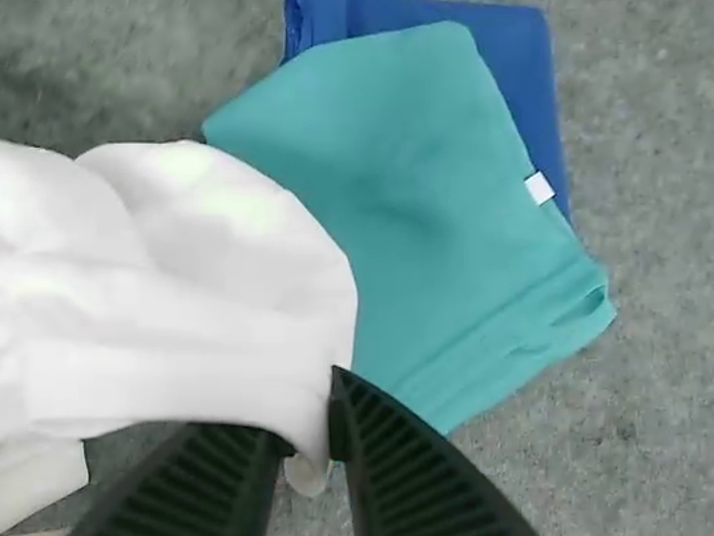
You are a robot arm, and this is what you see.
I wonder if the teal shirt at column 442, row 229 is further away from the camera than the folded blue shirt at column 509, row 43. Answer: No
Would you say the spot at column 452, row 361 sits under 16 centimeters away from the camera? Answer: No
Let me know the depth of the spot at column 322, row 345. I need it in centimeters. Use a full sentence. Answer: The spot at column 322, row 345 is at a depth of 13.8 centimeters.
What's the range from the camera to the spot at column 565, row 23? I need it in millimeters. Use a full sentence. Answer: Seen from the camera, the spot at column 565, row 23 lies at a depth of 341 millimeters.
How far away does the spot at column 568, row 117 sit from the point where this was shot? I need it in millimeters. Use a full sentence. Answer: The spot at column 568, row 117 appears at a camera distance of 337 millimeters.
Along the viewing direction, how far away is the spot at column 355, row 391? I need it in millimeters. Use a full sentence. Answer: In camera coordinates, the spot at column 355, row 391 has a depth of 124 millimeters.
